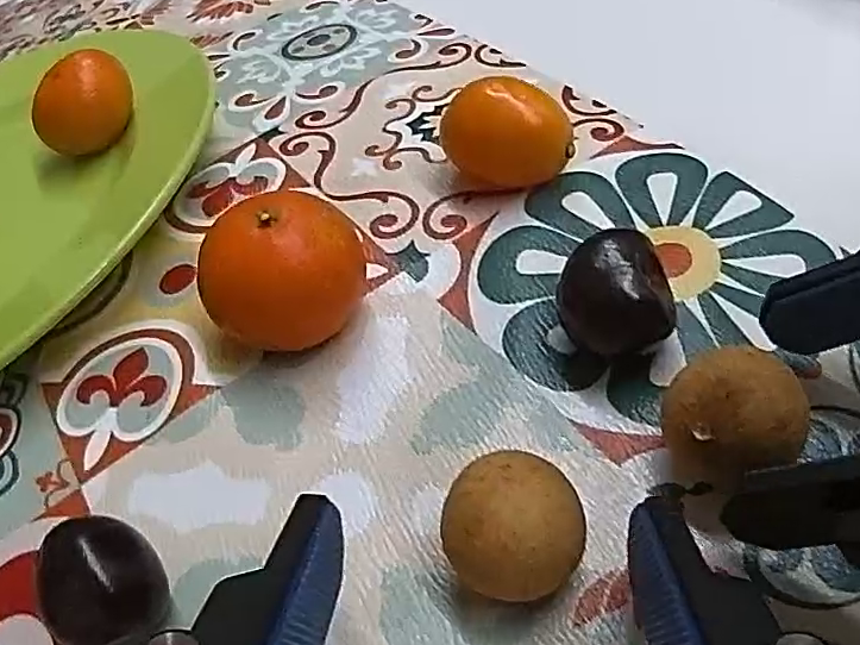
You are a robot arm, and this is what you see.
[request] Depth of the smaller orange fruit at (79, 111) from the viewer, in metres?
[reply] About 0.218 metres.
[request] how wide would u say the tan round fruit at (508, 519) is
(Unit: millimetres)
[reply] About 25 millimetres.
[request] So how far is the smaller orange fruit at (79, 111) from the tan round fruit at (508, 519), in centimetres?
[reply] About 20.5 centimetres.
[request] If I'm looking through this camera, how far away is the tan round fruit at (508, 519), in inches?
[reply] About 4.7 inches.
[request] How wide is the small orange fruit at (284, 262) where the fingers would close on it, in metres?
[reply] About 0.039 metres.
